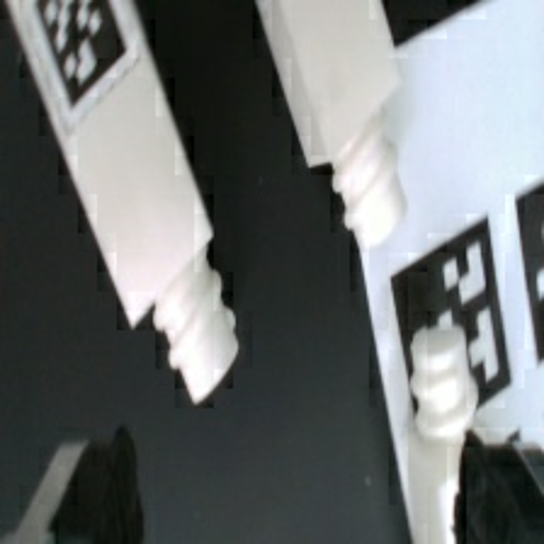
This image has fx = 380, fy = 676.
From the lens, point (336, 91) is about 133mm away.
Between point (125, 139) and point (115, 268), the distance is 23mm.
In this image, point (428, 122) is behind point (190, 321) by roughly 37mm.
